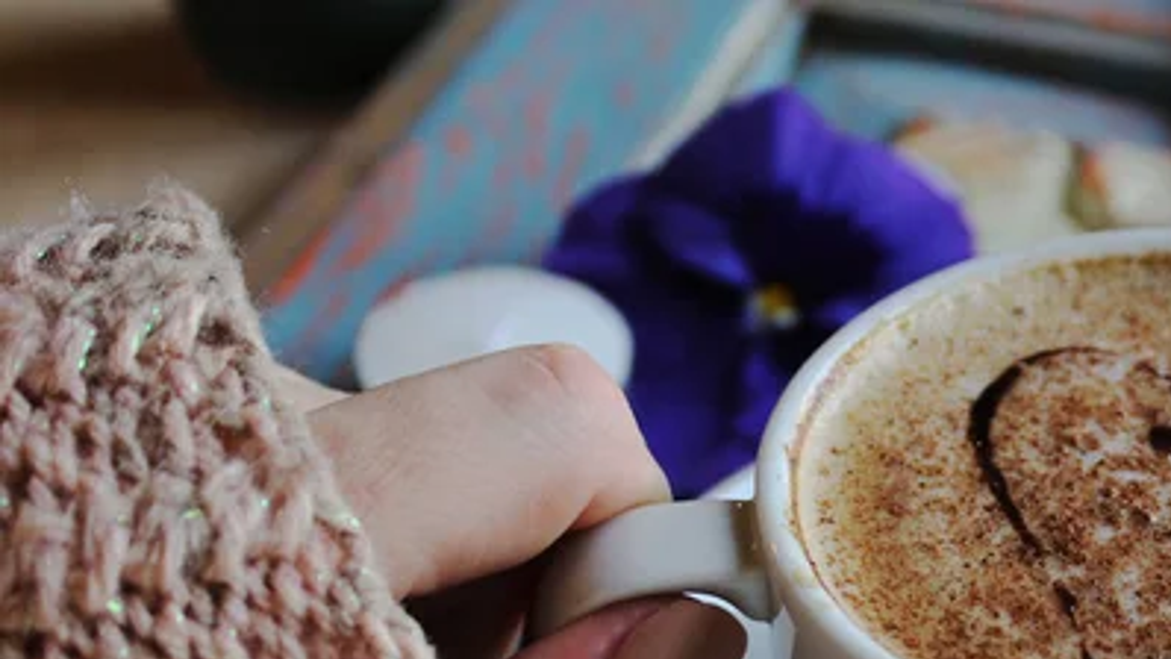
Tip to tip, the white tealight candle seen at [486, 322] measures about 4.1 centimetres.
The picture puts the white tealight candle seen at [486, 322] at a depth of 42.0 centimetres.
